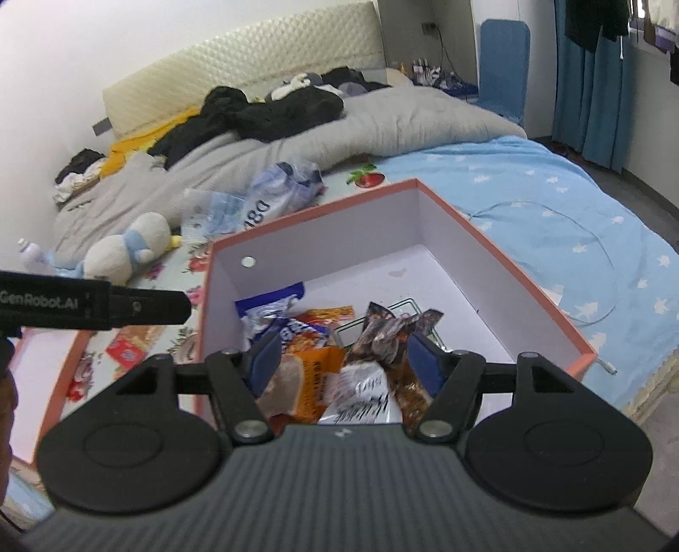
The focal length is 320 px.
which is nearer, the surface at (x=363, y=115) or the surface at (x=460, y=243)
Answer:
The surface at (x=460, y=243)
which is nearer, the surface at (x=334, y=220) or the surface at (x=277, y=404)
Answer:
The surface at (x=277, y=404)
which is nearer, the surface at (x=108, y=361) or the surface at (x=384, y=116)
Answer:
The surface at (x=108, y=361)
At what distance from the camera does the surface at (x=200, y=167) appear? Report lengths in centimeters.
Answer:
72.0 centimetres
Tell me how far it is between the surface at (x=460, y=243) and the surface at (x=277, y=404). Report lengths in centimeters.
Answer:
26.9 centimetres
Could you work out the distance between the surface at (x=384, y=116) and the surface at (x=363, y=115)? Report lengths in centimeters.
Answer:
6.7 centimetres
What is the Euclidean distance between the surface at (x=108, y=361) and the surface at (x=200, y=167)? Report lengths in centimeters.
Answer:
51.6 centimetres
